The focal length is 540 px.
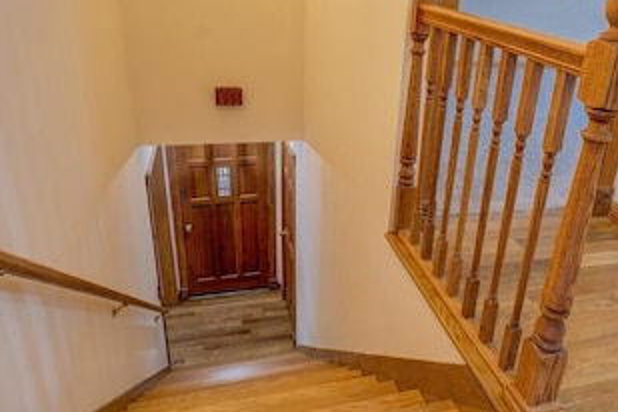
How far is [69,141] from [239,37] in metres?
1.64

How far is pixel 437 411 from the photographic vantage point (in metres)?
1.69

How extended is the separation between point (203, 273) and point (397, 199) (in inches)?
167

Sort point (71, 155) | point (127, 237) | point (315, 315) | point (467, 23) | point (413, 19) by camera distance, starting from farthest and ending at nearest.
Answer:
point (315, 315) > point (127, 237) > point (71, 155) > point (413, 19) > point (467, 23)

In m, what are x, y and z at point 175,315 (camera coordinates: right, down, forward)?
(-1.32, 1.10, 5.86)

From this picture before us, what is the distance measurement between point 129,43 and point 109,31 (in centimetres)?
47

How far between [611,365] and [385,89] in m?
1.27

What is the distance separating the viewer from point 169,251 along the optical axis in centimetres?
577

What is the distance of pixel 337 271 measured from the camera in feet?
10.9

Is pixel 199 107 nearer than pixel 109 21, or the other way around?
pixel 109 21

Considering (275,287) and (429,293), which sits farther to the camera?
(275,287)

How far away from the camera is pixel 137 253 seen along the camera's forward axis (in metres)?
3.88

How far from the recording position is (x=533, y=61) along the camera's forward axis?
1.22 meters

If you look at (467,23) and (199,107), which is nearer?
(467,23)

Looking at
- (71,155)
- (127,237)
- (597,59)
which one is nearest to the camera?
(597,59)

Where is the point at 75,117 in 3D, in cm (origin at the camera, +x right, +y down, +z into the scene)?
(-91, -36, 229)

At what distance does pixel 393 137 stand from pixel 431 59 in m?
0.42

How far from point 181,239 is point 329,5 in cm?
355

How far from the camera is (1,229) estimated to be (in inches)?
60.9

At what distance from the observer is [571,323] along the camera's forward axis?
1729 mm

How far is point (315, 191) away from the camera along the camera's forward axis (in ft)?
12.6

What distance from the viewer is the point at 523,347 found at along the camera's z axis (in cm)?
134

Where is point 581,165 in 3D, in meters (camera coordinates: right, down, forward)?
(0.58, -0.09, 1.08)
